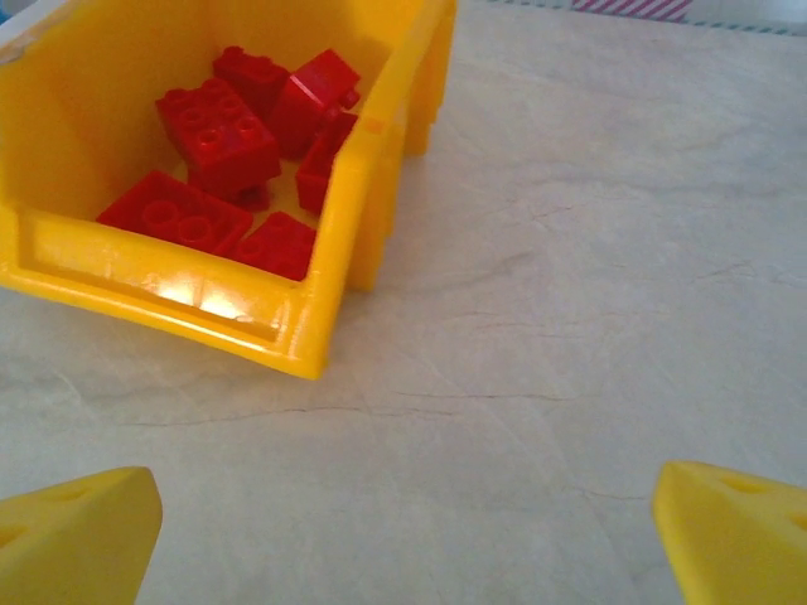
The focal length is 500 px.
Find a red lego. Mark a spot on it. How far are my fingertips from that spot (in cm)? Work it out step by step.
Where the fingertips would meet: at (405, 491), depth ≈ 9.3 cm
Red lego: at (164, 208), depth ≈ 19.1 cm
Forward = object depth - fingertip depth = 19.1 - 9.3 = 9.8 cm
Right of the fingertips ≈ -9.2 cm
Down from the fingertips ≈ -7.2 cm
Total distance = √(forward² + right² + down²) = √(9.8² + (-9.2)² + (-7.2)²) = 15.2 cm
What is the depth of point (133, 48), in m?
0.189
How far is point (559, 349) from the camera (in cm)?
19.3
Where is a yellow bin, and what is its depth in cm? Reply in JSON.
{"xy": [85, 72], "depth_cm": 17.1}
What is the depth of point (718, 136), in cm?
28.2
